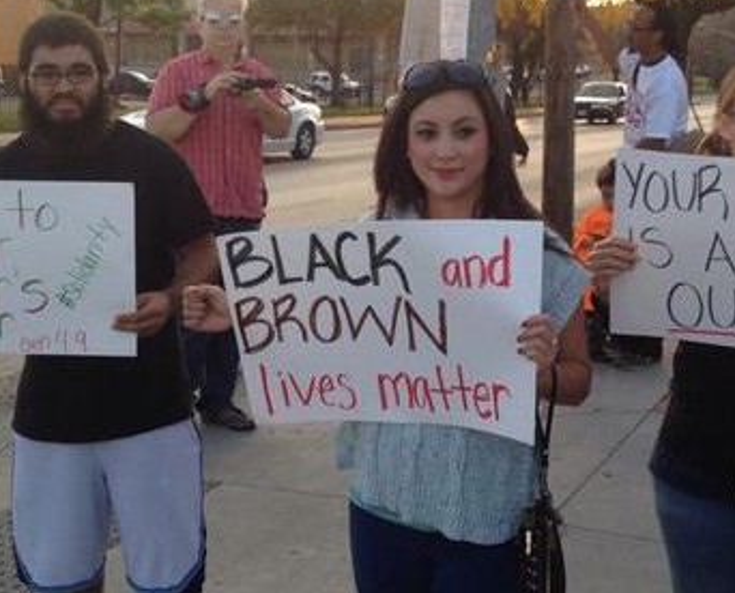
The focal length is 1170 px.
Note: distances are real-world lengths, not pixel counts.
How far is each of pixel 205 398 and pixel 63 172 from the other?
9.50 feet

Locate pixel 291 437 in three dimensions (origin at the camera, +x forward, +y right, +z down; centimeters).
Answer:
(560, -36, 66)

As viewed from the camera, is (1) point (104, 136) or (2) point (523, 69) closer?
(1) point (104, 136)

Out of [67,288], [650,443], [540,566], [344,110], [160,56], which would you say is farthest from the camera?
[160,56]

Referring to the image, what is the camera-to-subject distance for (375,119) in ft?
119

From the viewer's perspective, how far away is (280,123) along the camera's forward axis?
520 cm

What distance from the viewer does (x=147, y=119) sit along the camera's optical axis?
530 cm

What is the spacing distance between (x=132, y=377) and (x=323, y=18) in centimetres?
4285

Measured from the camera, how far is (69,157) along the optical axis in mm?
2999

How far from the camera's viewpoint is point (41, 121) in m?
3.01

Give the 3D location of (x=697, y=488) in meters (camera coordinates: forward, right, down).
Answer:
(2.46, 0.70, 0.41)

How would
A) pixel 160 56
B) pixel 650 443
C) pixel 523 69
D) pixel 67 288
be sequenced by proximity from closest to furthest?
1. pixel 67 288
2. pixel 650 443
3. pixel 523 69
4. pixel 160 56

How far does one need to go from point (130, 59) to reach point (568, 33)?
6492 centimetres

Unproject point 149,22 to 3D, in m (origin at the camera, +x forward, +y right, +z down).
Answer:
(41.32, -7.73, -9.71)

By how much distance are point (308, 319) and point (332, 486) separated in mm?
2554

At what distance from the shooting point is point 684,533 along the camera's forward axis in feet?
8.17

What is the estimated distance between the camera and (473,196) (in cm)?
249

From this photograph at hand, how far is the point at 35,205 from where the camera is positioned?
9.55ft

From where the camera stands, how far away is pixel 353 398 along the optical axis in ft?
8.33

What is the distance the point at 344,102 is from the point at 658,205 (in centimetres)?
4815

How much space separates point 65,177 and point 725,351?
1677mm

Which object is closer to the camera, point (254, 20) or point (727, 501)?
point (727, 501)

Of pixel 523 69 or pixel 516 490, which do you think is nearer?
pixel 516 490
